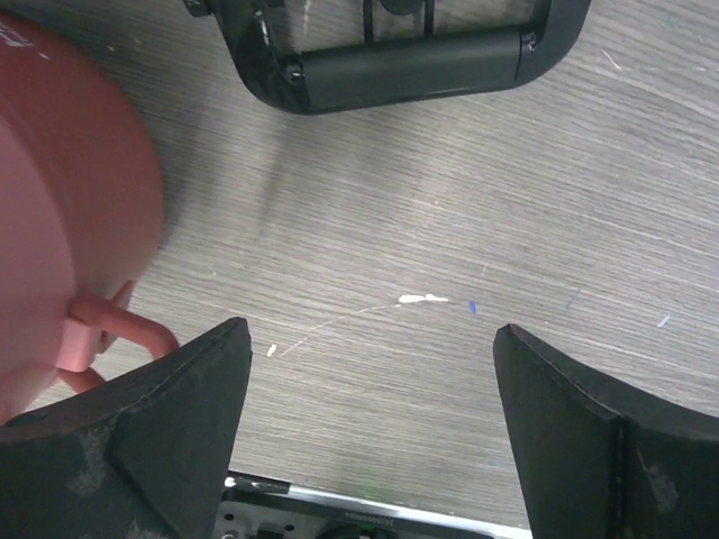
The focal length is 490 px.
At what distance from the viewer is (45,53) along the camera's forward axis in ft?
0.56

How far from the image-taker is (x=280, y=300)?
0.26 meters

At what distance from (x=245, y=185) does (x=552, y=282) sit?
0.557 feet

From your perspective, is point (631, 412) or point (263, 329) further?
point (263, 329)

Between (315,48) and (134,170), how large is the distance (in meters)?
0.09

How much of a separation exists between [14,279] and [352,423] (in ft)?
0.70

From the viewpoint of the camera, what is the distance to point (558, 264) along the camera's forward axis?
0.26m

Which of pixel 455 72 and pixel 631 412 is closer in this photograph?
pixel 631 412

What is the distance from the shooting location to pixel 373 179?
238 mm

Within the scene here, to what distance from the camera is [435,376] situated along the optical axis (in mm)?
286

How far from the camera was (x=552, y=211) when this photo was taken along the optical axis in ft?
0.81

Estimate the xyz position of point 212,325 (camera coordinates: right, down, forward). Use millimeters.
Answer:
(-80, 31, 270)

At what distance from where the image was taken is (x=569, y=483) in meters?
0.09

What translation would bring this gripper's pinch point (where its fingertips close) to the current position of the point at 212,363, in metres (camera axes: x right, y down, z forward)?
(-0.039, 0.003, -0.031)

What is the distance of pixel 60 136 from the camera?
14.7cm

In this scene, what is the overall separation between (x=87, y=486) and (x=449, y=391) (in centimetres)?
24.4

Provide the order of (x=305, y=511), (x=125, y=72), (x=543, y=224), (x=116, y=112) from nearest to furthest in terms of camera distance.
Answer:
(x=116, y=112) < (x=125, y=72) < (x=543, y=224) < (x=305, y=511)

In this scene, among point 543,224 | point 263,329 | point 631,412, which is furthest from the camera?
point 263,329

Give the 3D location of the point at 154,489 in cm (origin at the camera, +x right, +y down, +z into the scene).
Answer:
(-3.7, 3.9, 8.8)

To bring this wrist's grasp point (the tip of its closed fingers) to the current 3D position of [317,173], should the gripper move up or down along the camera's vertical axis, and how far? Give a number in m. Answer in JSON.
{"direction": "up", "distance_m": 0.066}

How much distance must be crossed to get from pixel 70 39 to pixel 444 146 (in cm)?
17.0

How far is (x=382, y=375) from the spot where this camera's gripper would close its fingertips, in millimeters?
143

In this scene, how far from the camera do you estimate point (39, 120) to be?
0.14 metres

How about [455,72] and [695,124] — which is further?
[695,124]

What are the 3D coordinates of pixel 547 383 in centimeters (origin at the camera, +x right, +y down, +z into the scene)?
(4.0, 2.4, 10.1)

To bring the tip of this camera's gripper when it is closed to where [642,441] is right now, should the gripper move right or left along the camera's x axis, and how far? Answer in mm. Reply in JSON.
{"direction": "right", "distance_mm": 36}

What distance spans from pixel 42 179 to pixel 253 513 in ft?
0.86
